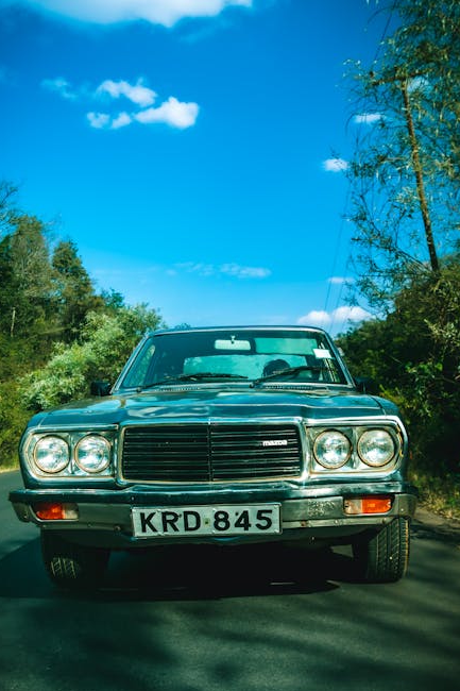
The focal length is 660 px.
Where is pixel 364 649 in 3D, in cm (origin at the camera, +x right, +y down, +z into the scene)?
(61, 136, 294)

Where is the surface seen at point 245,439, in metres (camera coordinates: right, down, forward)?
(0.08, 0.49, 3.45)

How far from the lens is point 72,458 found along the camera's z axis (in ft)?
11.6

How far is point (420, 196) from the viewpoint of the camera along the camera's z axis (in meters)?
6.87

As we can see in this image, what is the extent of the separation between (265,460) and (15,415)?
710 inches

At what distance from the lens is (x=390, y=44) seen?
6.26 metres

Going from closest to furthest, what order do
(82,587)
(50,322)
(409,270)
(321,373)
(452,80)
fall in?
(82,587)
(321,373)
(452,80)
(409,270)
(50,322)

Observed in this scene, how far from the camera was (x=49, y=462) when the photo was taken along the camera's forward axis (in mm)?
3579

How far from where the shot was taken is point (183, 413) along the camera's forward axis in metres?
3.55

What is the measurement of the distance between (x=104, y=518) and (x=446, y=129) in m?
4.82

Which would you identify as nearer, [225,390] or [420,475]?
[225,390]

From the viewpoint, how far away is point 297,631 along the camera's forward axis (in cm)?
317

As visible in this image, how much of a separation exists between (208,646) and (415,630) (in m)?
1.01

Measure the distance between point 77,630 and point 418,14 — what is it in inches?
227

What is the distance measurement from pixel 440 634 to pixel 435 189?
15.1ft

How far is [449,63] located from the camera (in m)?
6.06

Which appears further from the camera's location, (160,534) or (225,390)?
(225,390)

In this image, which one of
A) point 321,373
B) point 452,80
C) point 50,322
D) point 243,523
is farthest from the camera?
point 50,322

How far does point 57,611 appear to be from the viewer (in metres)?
3.58

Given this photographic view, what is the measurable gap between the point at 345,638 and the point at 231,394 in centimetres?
146

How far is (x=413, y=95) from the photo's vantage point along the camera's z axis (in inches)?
254

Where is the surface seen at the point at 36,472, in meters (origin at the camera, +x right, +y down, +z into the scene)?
(-1.05, 0.69, 3.57)
